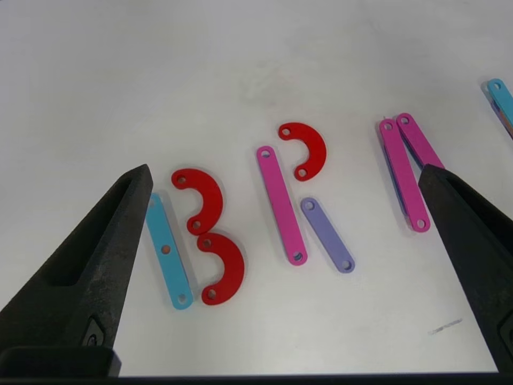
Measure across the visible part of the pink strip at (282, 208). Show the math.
True span ≈ 13.1 cm
Edge pixels: (263, 147), (300, 264)
Span in pixels = √((300 − 263)² + (264 − 147)²) = 123 px
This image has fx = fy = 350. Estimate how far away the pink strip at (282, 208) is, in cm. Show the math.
Depth = focal length × true span / span in pixels = 350 × 13.1 / 123 = 37.3 cm
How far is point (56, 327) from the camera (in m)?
0.067
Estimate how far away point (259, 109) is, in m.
0.396
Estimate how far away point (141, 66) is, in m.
0.404
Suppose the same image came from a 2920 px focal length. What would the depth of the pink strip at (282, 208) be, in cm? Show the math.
Depth = focal length × true span / span in pixels = 2920 × 13.1 / 123 = 311.0 cm
